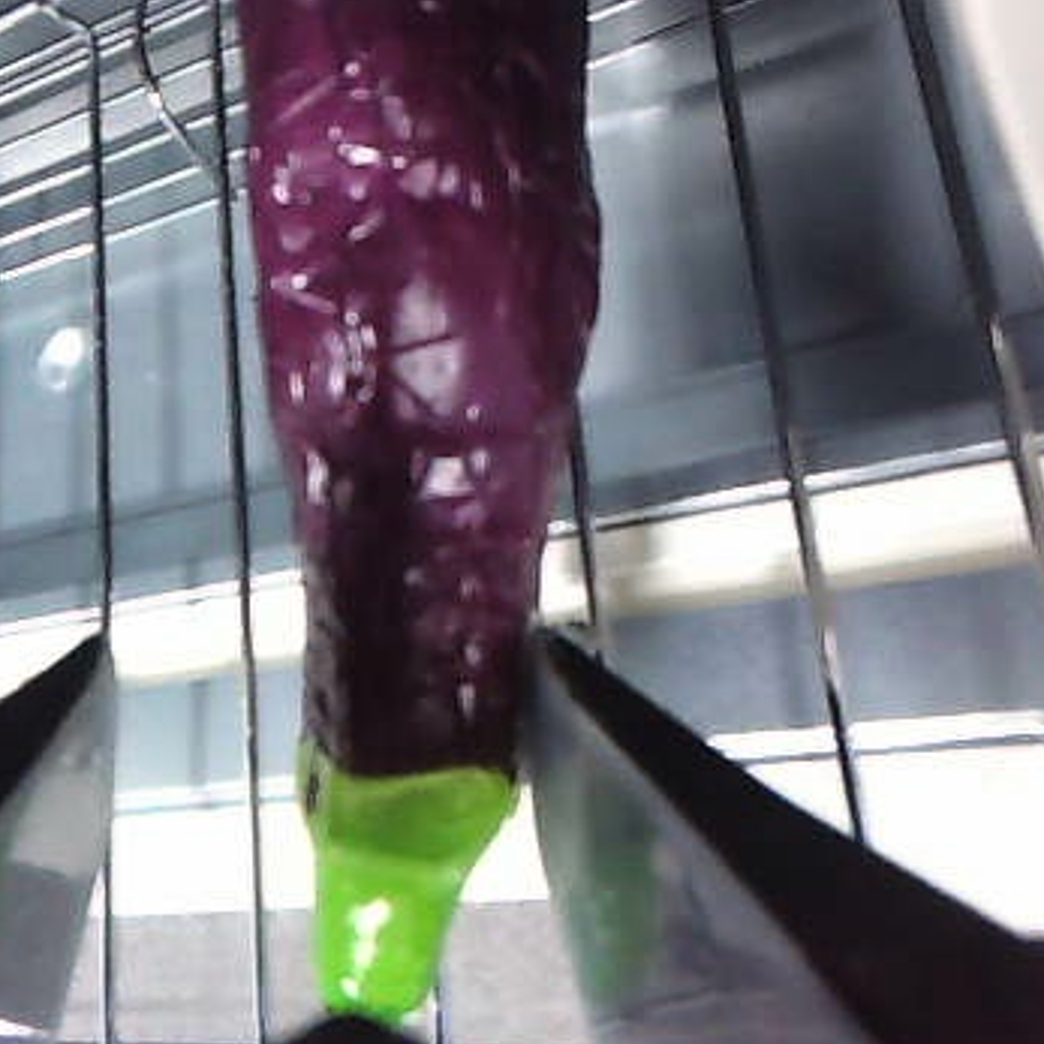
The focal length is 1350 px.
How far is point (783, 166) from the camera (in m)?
0.19
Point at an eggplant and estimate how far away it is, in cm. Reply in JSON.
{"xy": [425, 320], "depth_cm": 10.6}
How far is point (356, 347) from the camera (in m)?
0.11
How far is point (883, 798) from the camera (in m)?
0.16
